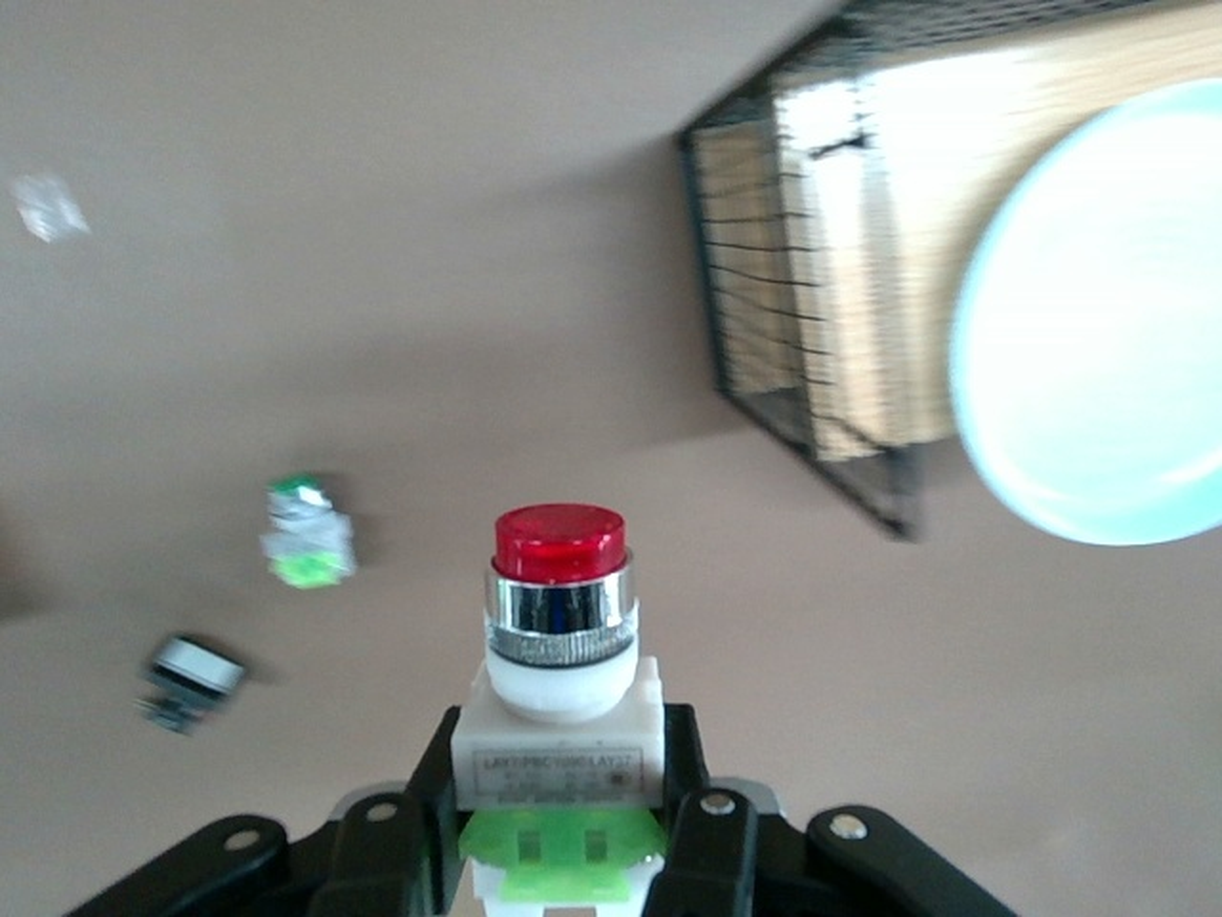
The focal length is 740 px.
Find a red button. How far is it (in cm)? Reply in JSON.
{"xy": [554, 543], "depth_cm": 12.9}
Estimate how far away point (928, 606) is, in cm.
53.0
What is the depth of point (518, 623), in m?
0.132
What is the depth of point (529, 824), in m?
0.135
